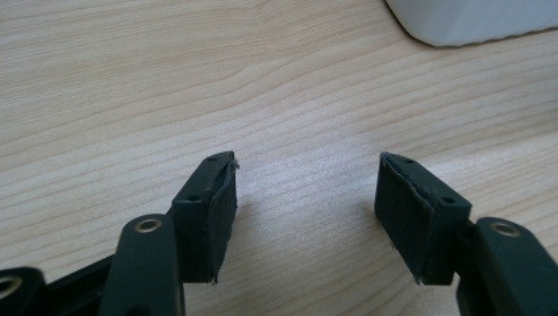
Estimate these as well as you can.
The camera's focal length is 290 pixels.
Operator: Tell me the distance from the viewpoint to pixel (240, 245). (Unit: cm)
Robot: 10.5 centimeters
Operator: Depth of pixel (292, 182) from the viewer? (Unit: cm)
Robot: 11.6 centimeters
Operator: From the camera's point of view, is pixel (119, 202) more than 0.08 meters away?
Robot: yes
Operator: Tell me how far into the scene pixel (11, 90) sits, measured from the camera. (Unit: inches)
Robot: 5.8 inches
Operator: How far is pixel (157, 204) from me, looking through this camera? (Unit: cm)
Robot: 11.4 centimeters
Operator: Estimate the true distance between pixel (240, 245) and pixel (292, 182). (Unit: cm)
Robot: 3.2 centimeters
